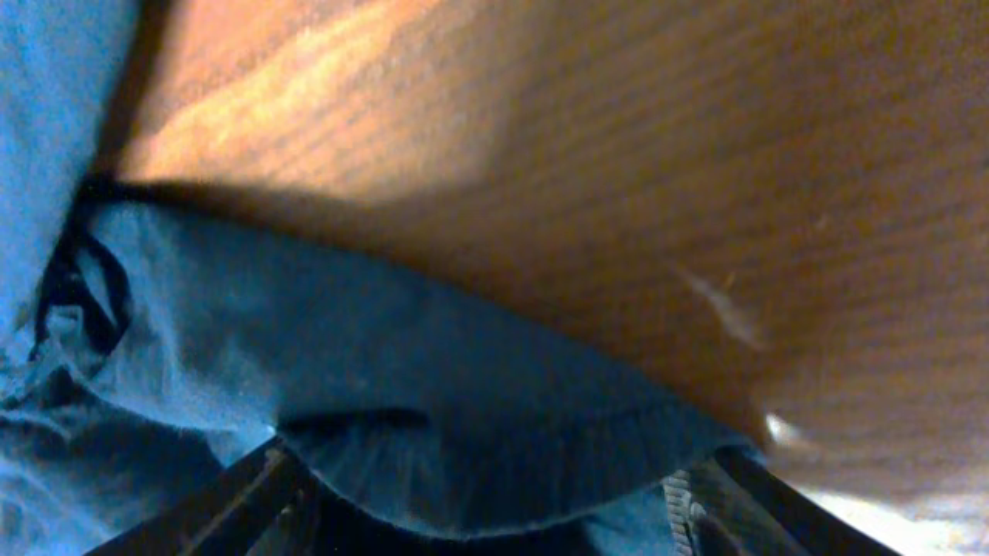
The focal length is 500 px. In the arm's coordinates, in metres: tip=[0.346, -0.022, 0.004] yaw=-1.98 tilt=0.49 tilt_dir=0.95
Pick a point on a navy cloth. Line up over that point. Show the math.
Navy cloth: pixel (464, 402)
Spot straight below the gripper: (488, 459)
Offset right in the image ~ -0.007 m
Offset up in the image ~ 0.010 m
Image right, in the arm's axes = (cos(yaw), sin(yaw)) = (cos(-1.98), sin(-1.98)) = (-0.398, -0.917)
Image up, in the arm's axes = (-sin(yaw), cos(yaw)) = (0.917, -0.398)
Move = offset right * image right + offset up * image up = -0.007 * (-0.398, -0.917) + 0.010 * (0.917, -0.398) = (0.012, 0.002) m
Target = tip + move = (0.346, -0.022) + (0.012, 0.002) = (0.358, -0.020) m
Distance to move = sqrt(0.012**2 + 0.002**2) = 0.012 m
Lined up already (within 0.02 m)? 0.012 < 0.02, so yes
